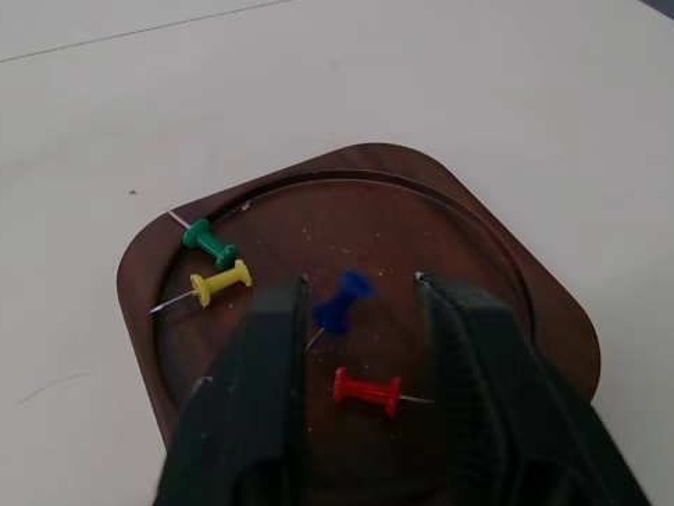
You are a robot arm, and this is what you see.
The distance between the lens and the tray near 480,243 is 15 centimeters.
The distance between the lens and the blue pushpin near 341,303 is 13 centimeters.
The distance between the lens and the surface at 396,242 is 15 centimeters.
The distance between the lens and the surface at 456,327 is 8 centimeters.
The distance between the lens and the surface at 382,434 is 11 centimeters.
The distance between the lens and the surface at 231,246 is 14 centimeters.
